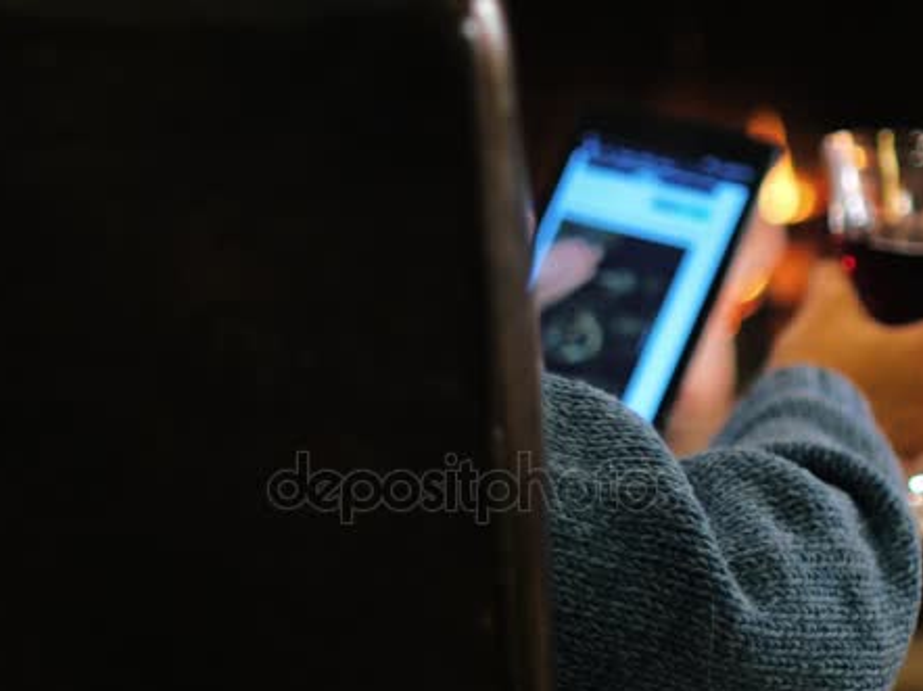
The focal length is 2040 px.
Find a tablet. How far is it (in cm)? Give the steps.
Position in the image: (640, 251)
Edges: (594, 385), (685, 122)
Size in the image = √((685 − 594)² + (385 − 122)²) = 278 px
True size ≈ 11.9 cm
Depth = focal length × true size / size in the image = 2040 × 11.9 / 278 = 87.3 cm
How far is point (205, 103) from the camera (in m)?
0.497
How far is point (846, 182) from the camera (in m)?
0.894
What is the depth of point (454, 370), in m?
0.509
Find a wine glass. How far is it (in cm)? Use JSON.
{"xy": [919, 247], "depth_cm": 85.9}
